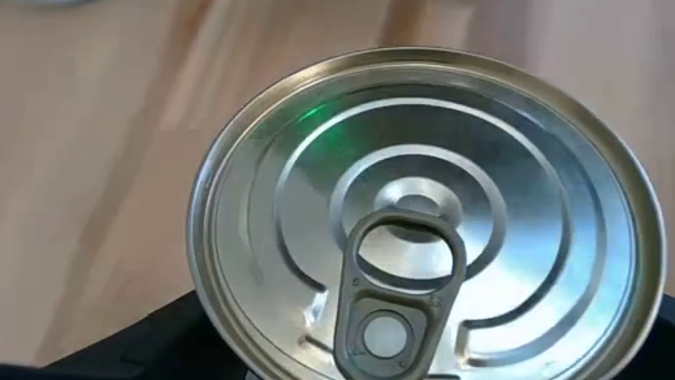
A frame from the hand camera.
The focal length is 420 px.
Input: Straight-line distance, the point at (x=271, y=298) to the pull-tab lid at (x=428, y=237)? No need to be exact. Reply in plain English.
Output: Best guess: 3 cm.
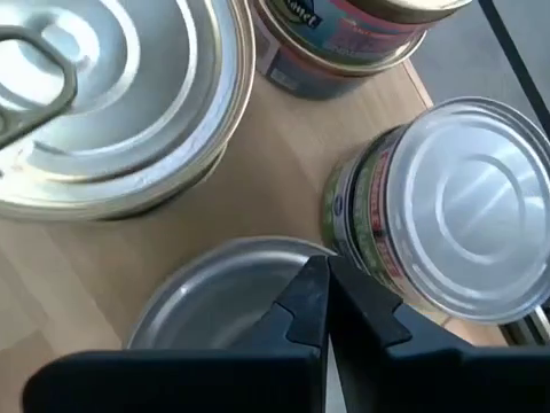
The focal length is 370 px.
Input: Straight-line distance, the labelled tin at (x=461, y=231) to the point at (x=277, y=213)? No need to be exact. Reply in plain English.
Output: Best guess: 11 cm.
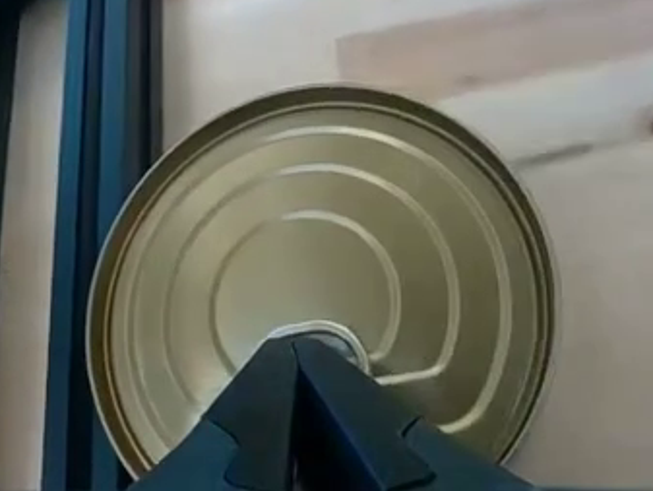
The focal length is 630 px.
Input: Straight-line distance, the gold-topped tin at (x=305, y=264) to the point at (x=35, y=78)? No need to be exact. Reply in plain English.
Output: Best guess: 12 cm.
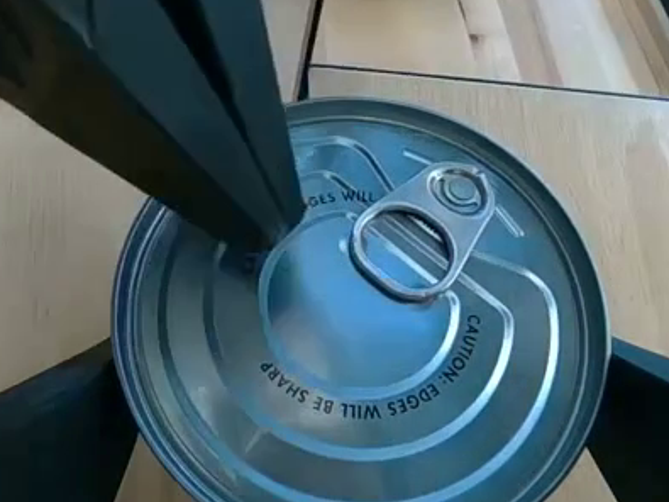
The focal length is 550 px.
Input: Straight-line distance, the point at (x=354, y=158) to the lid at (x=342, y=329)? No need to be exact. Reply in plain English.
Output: Best guess: 3 cm.
